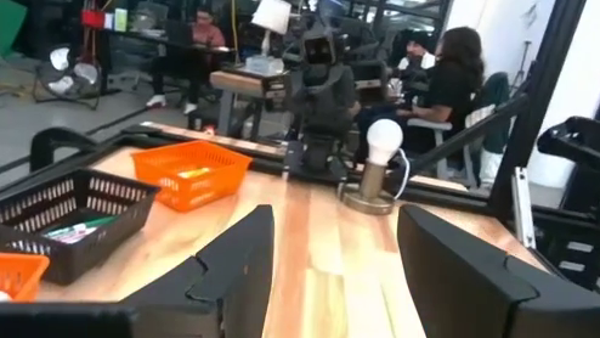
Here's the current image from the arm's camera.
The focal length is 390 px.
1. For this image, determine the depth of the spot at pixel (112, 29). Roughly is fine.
Approximately 403 cm.
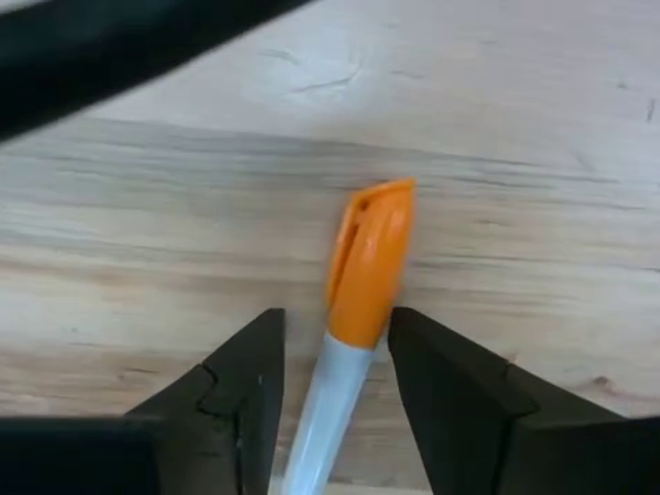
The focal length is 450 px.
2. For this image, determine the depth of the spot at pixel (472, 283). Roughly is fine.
Approximately 10 cm.
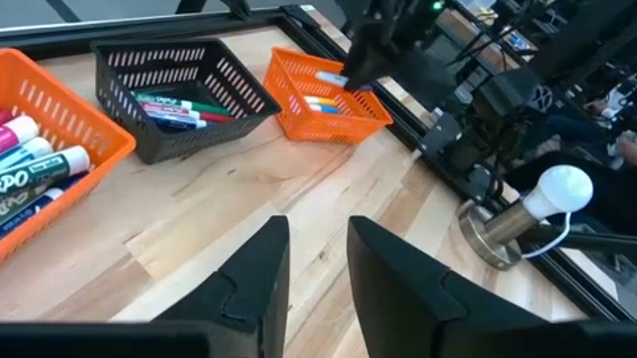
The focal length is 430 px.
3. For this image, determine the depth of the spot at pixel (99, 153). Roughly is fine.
Approximately 29 cm.
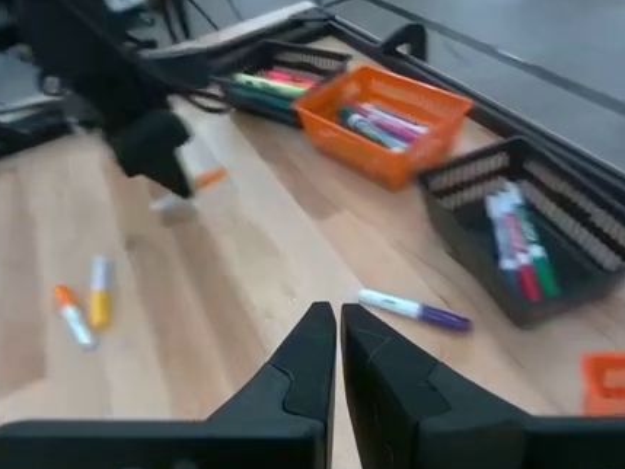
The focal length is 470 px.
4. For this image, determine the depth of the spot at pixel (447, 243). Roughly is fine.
Approximately 41 cm.
